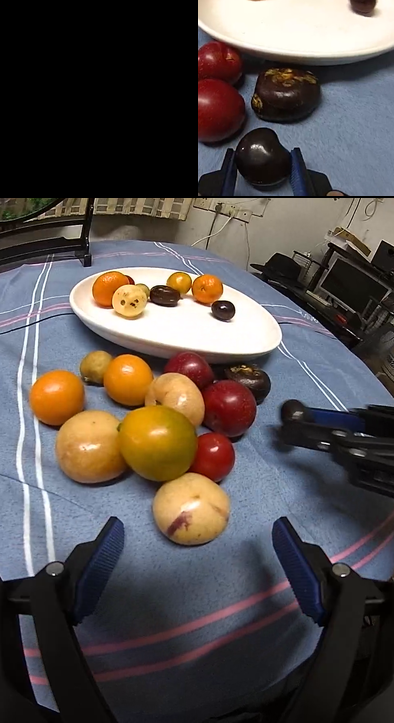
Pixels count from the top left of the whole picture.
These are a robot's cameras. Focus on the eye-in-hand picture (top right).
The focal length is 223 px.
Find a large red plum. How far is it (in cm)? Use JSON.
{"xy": [212, 109], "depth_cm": 12.7}
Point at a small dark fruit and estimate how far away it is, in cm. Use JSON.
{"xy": [263, 157], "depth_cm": 10.9}
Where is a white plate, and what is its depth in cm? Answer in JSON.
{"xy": [304, 32], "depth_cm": 20.4}
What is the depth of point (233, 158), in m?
0.112
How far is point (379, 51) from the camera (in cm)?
14.2
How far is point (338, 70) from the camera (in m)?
0.173
